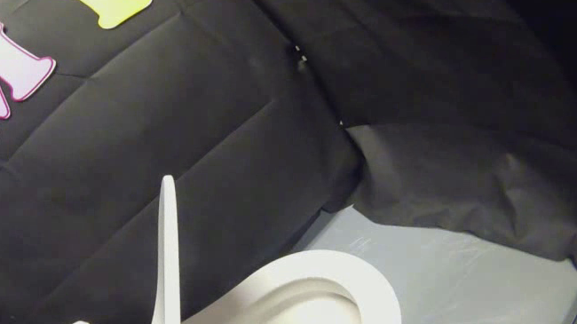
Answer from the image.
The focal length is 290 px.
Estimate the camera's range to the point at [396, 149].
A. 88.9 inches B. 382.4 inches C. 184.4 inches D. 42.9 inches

D

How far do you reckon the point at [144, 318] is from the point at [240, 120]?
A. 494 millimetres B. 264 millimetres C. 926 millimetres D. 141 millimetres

C

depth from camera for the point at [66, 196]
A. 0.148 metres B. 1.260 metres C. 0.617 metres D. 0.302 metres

C

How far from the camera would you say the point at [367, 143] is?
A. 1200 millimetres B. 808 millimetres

A

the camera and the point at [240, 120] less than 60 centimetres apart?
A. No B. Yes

A

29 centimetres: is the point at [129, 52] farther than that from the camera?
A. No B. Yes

B

